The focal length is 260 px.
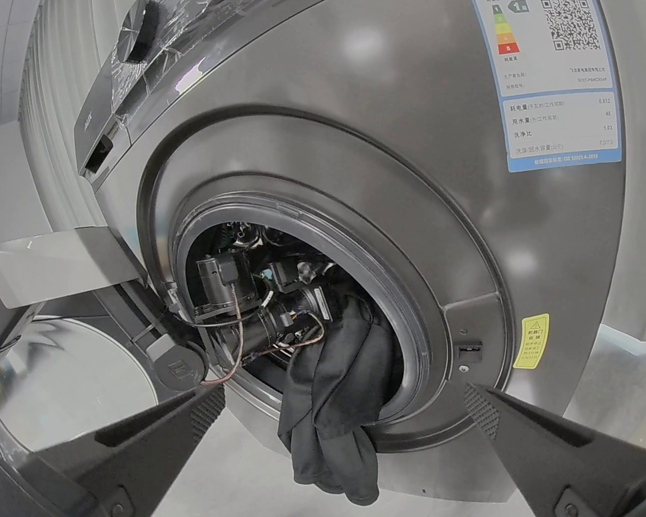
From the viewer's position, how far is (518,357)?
15.2cm

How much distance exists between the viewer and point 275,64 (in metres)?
0.13

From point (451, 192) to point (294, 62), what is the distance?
0.379 ft

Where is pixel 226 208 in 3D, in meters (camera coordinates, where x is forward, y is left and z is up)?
(0.210, 0.083, 0.042)

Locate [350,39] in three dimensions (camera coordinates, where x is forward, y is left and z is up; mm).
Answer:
(107, -13, 113)

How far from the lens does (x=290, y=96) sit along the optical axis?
136mm

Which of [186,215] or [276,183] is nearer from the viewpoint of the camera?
[276,183]

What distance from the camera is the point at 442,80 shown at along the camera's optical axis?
0.329ft

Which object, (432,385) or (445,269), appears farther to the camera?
(432,385)

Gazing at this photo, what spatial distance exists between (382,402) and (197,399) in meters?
0.24

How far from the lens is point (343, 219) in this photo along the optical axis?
17.4cm

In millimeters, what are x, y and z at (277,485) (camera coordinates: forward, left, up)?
(493, 117, -552)

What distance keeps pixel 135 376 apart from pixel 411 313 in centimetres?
39.3

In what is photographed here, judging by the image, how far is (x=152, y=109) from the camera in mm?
184

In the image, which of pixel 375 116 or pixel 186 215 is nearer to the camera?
pixel 375 116

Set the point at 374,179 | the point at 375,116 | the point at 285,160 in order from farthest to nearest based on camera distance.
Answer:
the point at 285,160 → the point at 374,179 → the point at 375,116

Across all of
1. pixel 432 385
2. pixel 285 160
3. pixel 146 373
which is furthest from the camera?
pixel 146 373

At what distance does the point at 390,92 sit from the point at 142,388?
0.46 metres

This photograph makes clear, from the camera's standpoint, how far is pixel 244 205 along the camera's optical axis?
0.656ft

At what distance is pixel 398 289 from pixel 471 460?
0.928ft

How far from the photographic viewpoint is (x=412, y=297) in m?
0.18

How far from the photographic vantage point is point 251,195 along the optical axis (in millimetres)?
193

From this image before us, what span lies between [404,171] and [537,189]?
0.240 feet
